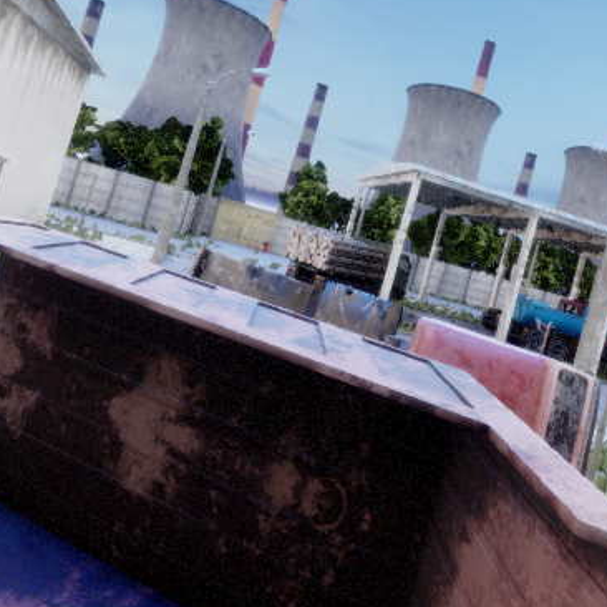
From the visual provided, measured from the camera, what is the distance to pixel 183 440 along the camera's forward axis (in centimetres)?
586

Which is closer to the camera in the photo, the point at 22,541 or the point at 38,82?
the point at 22,541

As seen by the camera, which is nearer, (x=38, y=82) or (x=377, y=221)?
(x=38, y=82)

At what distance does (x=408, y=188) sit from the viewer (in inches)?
1368

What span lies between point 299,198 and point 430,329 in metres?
56.7

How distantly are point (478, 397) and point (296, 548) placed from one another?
248 cm

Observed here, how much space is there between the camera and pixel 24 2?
1660cm

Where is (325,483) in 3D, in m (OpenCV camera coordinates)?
(0.25, 1.61, 5.29)

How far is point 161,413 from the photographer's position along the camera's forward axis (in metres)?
5.95

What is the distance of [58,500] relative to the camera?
21.2 feet

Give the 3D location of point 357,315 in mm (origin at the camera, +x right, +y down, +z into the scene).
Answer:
(1040, 171, 9913)

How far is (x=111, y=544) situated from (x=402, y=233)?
22293 millimetres

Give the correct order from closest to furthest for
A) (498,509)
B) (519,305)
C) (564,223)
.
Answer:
(498,509), (564,223), (519,305)

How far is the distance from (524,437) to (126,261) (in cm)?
418

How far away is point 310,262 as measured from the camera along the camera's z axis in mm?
28211

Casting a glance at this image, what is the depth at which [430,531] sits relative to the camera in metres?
4.76

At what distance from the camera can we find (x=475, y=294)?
55.6m

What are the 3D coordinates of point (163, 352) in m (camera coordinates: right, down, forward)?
(-1.42, 0.45, 5.92)

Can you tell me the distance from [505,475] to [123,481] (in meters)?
4.07

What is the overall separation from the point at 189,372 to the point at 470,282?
53100 mm

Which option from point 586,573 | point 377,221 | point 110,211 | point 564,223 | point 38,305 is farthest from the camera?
point 377,221

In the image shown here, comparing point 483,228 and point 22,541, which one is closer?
point 22,541

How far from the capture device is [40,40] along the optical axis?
18641 mm
